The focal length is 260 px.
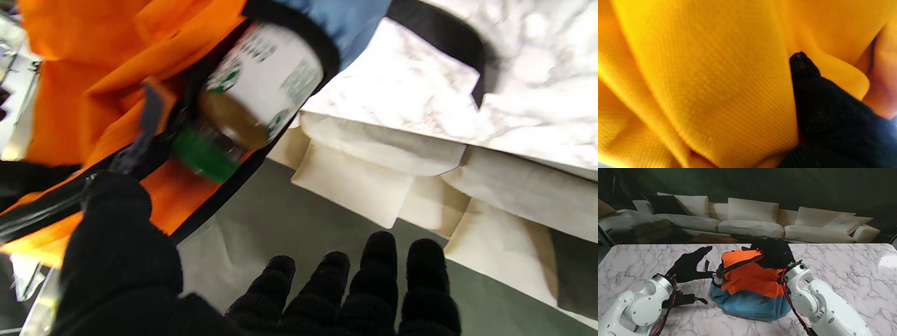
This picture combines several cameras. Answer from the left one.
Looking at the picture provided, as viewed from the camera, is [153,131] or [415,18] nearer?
[153,131]

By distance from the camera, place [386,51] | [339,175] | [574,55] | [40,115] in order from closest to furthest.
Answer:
1. [574,55]
2. [40,115]
3. [386,51]
4. [339,175]

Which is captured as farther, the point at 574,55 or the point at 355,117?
the point at 355,117

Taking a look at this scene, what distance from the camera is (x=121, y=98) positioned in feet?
0.466

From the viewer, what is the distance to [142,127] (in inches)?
4.90

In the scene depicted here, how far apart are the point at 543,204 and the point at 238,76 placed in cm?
66.7

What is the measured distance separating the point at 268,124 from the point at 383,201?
56.9 cm

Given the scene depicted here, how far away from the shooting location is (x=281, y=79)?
5.41 inches

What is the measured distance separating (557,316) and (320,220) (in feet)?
1.658

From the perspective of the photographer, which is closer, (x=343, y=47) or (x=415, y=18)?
(x=343, y=47)

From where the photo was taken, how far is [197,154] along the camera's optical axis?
14.2 centimetres

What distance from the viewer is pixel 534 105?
263mm

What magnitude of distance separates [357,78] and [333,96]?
87mm

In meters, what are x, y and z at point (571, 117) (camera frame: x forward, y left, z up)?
(0.258, -0.286, 0.062)

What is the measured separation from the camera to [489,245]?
1.742 feet

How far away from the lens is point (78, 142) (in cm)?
22.1

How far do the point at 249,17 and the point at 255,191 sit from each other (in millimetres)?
660

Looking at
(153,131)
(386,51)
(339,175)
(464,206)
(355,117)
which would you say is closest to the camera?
(153,131)

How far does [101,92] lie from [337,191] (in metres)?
0.617

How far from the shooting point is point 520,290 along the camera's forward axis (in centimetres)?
49.5

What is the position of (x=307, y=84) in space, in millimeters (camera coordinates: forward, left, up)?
(146, -8, 54)

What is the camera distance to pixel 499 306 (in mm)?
507

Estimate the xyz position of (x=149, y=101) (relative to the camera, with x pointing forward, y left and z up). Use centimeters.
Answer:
(11.9, 6.7, 3.6)
